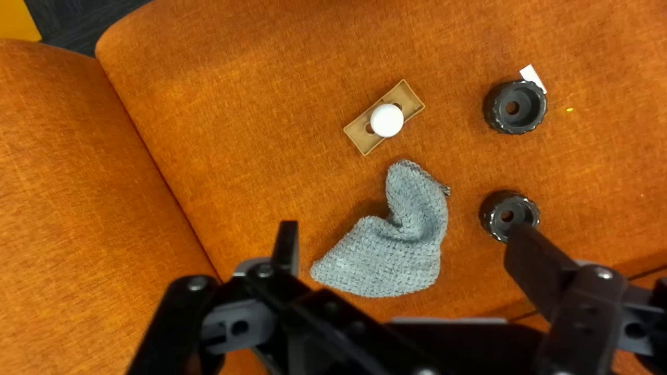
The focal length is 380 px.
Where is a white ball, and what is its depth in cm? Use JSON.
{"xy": [387, 117], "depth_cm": 41.9}
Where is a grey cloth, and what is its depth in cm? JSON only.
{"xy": [381, 263], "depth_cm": 42.4}
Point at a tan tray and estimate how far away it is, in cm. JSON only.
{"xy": [402, 97], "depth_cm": 44.9}
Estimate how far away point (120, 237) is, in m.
0.402
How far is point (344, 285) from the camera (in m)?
0.456
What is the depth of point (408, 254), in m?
0.413
